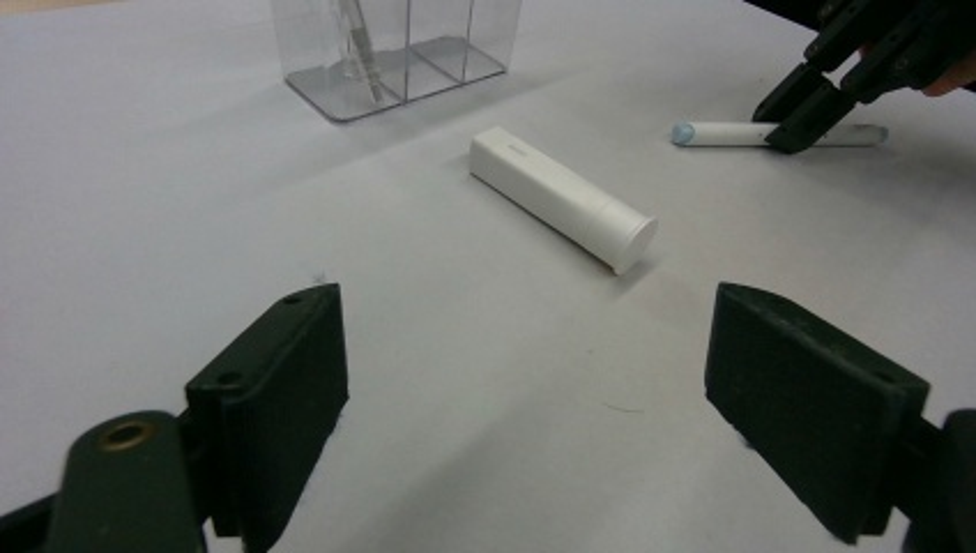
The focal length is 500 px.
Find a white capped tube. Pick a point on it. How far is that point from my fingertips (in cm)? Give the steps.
Where the fingertips would meet: at (530, 310), depth ~ 11.4 cm
White capped tube: at (562, 199), depth ~ 20.9 cm
Ahead = object depth - fingertip depth = 20.9 - 11.4 = 9.5 cm
Right of the fingertips ~ 2.2 cm
Down from the fingertips ~ -4.0 cm
Total distance = sqrt(ahead**2 + right**2 + down**2) = sqrt(9.5**2 + 2.2**2 + (-4.0)**2) = 10.5 cm
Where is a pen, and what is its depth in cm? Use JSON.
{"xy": [726, 134], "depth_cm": 28.6}
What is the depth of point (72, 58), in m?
0.264
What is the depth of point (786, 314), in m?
0.081
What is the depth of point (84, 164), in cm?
21.1
